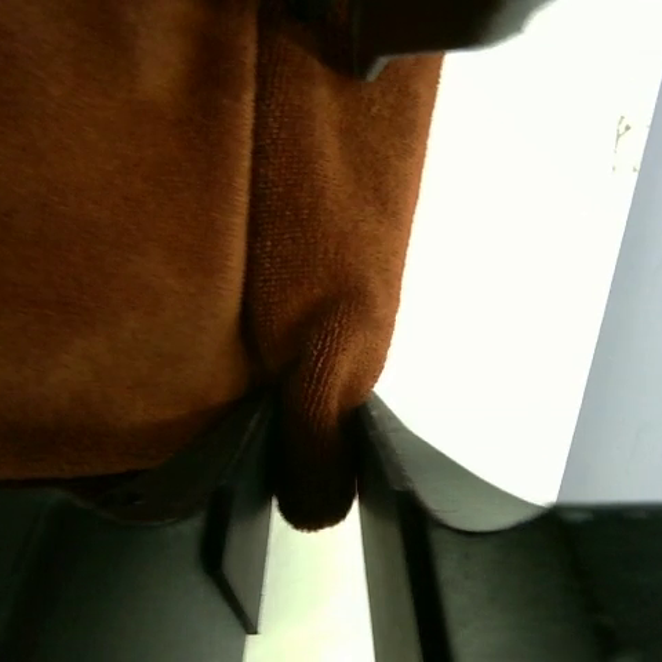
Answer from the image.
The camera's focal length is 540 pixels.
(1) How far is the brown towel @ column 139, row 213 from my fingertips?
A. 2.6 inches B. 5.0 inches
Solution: A.
